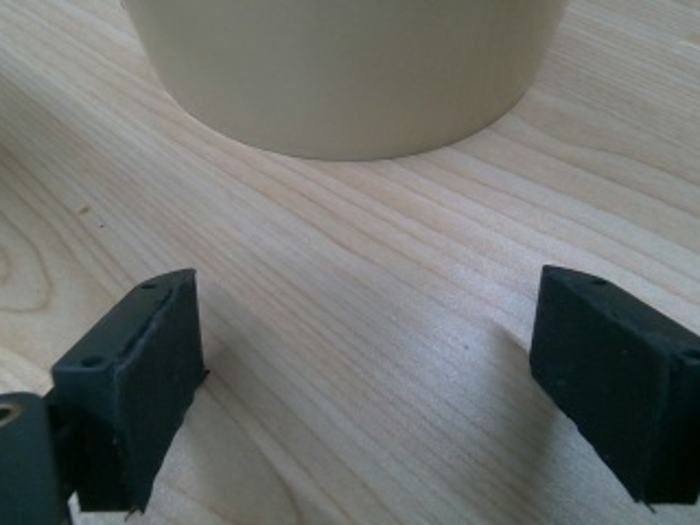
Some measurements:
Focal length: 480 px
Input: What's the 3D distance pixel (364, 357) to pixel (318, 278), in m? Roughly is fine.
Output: 0.02 m.
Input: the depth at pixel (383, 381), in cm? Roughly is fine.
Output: 10 cm.
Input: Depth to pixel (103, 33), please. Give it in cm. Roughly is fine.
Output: 16 cm.
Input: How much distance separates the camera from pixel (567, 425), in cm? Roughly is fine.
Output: 10 cm.
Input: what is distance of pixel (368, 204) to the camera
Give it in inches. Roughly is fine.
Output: 5 in.
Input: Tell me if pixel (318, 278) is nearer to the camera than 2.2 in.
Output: Nope.
